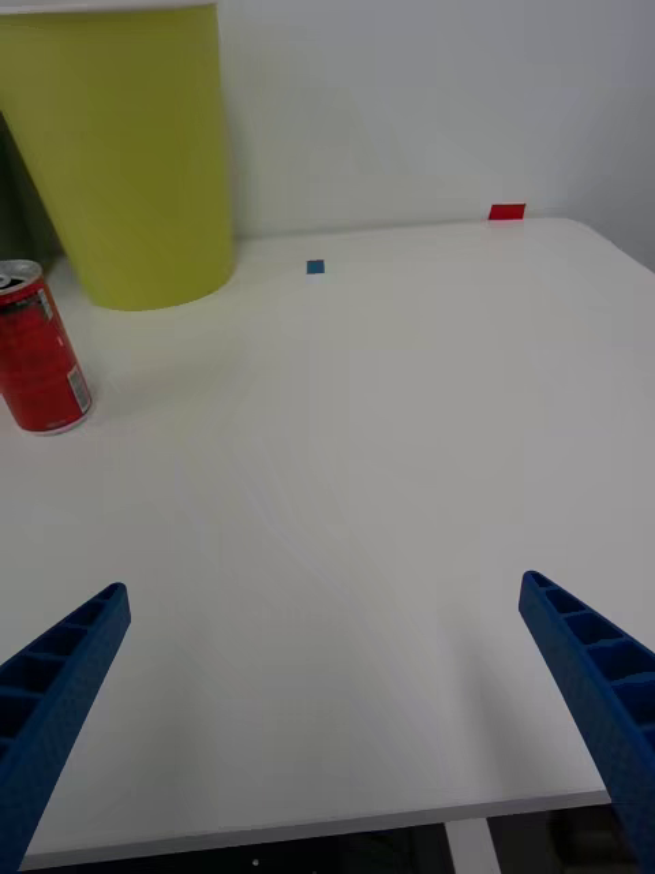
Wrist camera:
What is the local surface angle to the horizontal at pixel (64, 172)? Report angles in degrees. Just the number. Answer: 83
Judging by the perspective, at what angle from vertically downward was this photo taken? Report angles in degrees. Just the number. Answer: 51
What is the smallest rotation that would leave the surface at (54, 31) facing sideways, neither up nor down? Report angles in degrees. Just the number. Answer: 17
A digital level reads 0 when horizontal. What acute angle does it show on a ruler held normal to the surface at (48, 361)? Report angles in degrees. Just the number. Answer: 1
